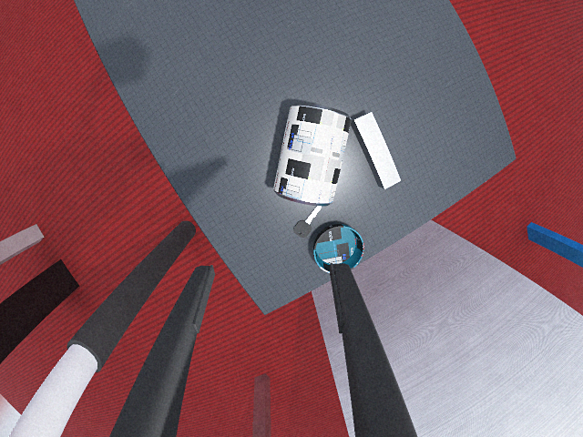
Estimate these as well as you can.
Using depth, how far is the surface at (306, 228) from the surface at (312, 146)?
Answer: 13.3 centimeters.
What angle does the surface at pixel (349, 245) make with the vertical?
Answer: 90 deg.
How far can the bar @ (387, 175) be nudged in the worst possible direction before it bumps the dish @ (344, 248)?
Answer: 6.8 centimeters.
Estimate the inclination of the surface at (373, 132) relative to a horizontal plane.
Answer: 0 deg.
